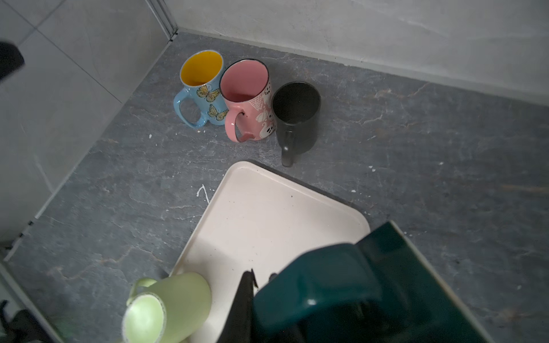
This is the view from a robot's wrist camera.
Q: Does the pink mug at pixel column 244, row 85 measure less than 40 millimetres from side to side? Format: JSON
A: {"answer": false}
